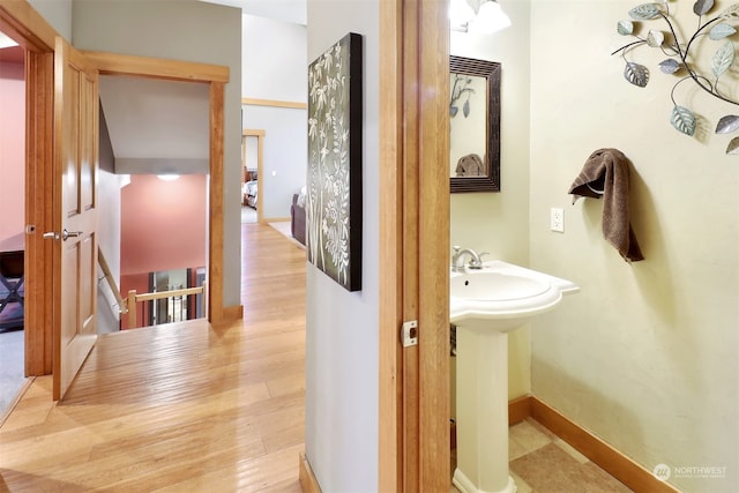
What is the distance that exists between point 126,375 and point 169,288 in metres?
6.05

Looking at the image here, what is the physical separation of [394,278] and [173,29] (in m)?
3.07

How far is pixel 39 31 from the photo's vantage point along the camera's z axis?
2.01 metres

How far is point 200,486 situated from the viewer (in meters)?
1.61

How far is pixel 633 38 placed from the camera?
1589 mm

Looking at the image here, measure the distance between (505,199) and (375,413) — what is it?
1.37 m

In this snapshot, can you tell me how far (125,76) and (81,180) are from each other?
110cm

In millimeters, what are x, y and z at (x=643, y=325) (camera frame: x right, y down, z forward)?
(1106, 317, 1652)

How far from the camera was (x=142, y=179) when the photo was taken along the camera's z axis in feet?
18.3

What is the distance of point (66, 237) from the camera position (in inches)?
82.1

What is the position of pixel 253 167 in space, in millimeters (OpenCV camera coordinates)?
(-3274, -2215, 11555)

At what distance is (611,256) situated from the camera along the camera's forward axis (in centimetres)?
176

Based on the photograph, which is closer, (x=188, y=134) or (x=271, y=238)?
(x=188, y=134)

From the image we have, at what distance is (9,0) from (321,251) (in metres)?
1.79

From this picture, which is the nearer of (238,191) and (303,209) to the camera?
(238,191)

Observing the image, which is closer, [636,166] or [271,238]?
[636,166]

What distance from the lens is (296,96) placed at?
8.31 m

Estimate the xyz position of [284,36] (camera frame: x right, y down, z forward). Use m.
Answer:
(-1.39, -3.44, 6.70)

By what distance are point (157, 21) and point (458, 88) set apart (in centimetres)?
240

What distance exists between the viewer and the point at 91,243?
2678 millimetres

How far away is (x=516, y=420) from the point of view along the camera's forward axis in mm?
2133

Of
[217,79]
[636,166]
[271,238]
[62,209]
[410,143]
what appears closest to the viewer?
[410,143]

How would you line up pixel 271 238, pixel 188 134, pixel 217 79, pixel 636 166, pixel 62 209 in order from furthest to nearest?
1. pixel 271 238
2. pixel 188 134
3. pixel 217 79
4. pixel 62 209
5. pixel 636 166
